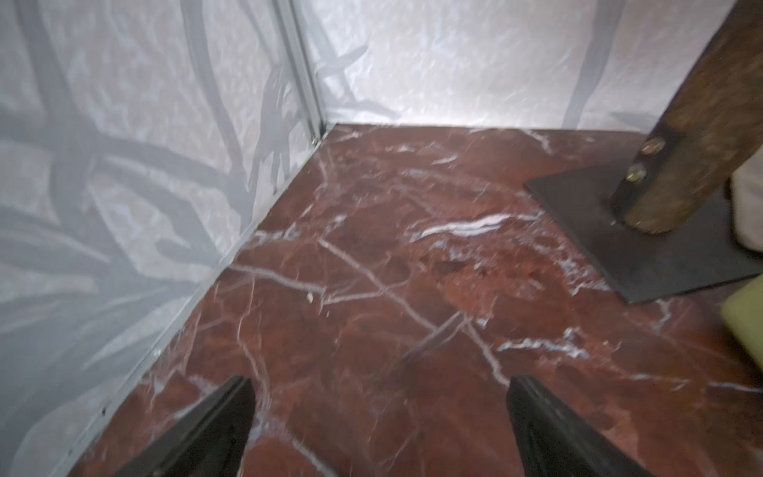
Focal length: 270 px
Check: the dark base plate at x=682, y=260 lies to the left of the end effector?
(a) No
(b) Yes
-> (a) No
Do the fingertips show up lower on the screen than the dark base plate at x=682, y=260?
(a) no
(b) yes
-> (b) yes
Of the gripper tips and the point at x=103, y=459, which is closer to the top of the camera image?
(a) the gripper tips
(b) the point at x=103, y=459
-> (a) the gripper tips
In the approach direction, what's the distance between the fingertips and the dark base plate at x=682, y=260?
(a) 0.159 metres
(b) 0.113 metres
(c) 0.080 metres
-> (b) 0.113 metres
